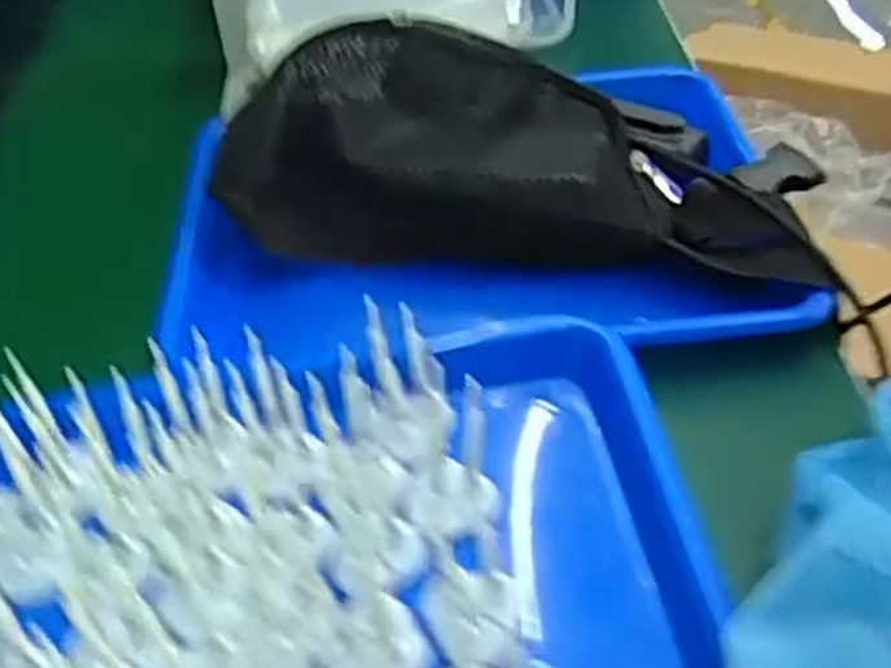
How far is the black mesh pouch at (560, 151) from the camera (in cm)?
56.1
